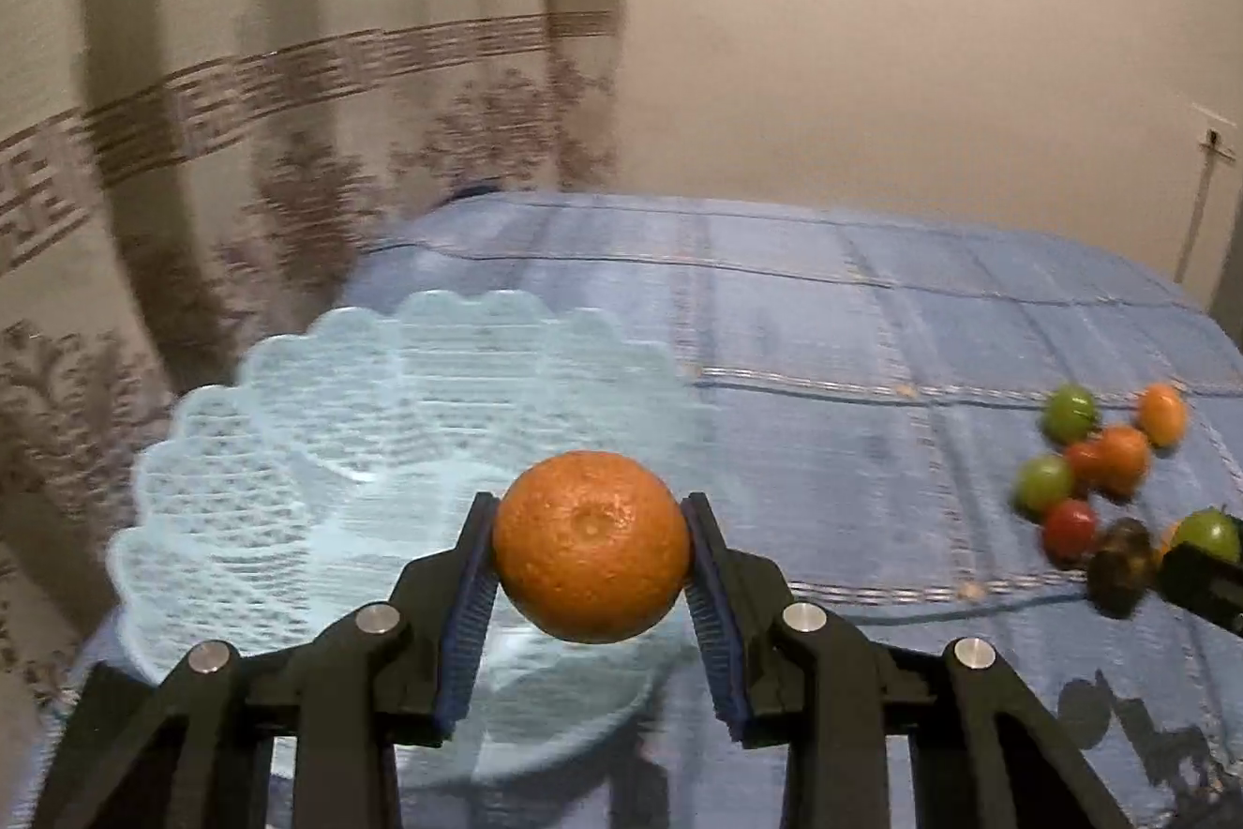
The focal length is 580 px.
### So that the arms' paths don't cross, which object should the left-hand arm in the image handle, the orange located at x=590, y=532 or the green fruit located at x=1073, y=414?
the orange

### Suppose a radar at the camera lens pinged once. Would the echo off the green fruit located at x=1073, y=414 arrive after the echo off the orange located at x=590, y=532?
yes

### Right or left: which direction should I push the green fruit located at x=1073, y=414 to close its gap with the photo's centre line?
left

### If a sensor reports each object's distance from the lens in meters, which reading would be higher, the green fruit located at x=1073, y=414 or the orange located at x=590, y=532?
the green fruit

